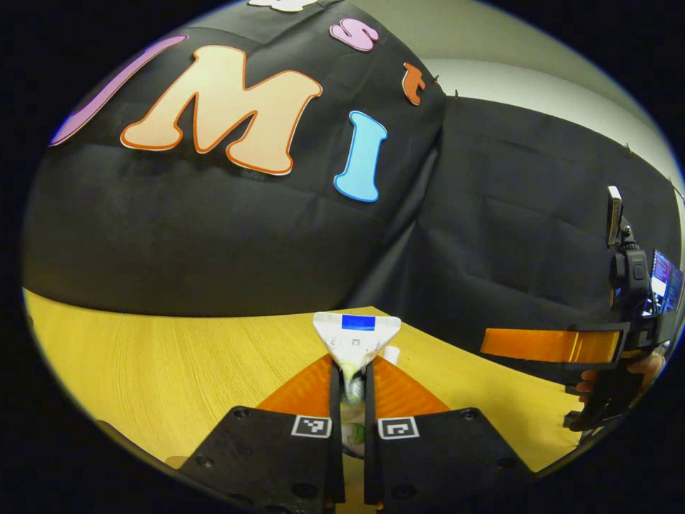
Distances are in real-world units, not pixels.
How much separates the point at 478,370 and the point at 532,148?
0.843 meters

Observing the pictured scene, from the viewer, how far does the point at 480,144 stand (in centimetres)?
63.1

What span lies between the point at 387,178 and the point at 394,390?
632mm

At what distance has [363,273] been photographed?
0.683 meters

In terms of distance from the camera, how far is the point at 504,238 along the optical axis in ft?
1.948

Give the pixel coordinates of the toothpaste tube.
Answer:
(357,340)

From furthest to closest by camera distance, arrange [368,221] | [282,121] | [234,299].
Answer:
[368,221], [234,299], [282,121]

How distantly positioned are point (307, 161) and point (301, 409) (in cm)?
48.9

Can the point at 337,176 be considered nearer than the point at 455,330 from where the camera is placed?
Yes

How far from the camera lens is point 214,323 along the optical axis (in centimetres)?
39.8

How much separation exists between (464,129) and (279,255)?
842 mm

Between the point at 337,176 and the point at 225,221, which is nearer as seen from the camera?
the point at 225,221

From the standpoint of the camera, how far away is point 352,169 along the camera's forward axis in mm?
533

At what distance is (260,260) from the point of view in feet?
1.508

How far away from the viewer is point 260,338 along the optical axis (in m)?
0.407

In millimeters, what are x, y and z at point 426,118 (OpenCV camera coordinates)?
(304, -595, 670)

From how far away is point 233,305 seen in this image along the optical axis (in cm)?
45.0

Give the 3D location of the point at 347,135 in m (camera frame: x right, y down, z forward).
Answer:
(0.009, -0.340, 0.493)

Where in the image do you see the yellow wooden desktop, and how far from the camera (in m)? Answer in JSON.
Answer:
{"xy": [185, 363], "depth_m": 0.251}
